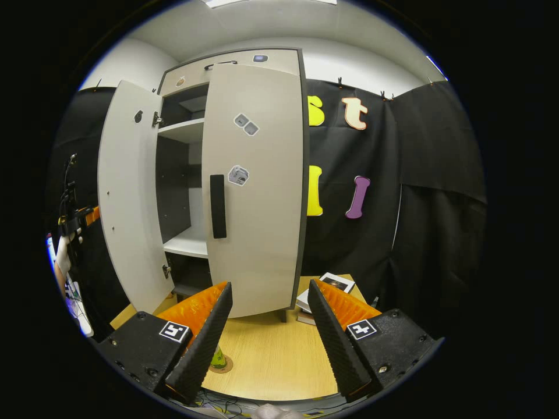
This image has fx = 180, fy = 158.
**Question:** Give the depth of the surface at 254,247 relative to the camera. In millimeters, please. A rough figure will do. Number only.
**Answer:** 428

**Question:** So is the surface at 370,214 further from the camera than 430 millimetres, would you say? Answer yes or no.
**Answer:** Yes

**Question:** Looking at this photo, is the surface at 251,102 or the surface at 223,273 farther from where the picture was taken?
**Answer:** surface at 223,273

